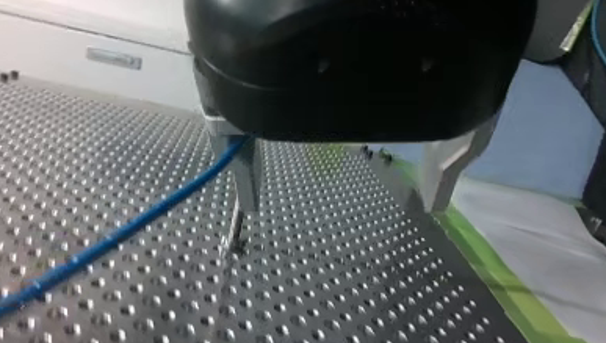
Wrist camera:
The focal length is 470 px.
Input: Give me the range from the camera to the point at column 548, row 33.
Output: ~115.0 cm
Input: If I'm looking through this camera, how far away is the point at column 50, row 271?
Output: ~25.3 cm
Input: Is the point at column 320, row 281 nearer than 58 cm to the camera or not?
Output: Yes
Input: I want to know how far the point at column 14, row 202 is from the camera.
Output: ~31.7 cm
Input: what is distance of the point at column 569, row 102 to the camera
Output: ~106.3 cm
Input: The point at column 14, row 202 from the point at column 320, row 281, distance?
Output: ~20.9 cm
